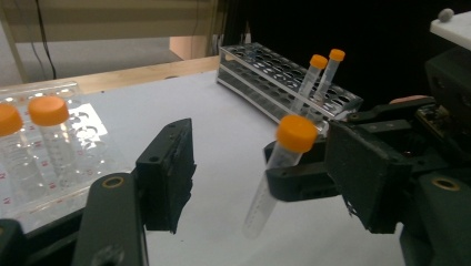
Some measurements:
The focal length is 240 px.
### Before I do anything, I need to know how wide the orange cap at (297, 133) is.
roughly 2.0 cm

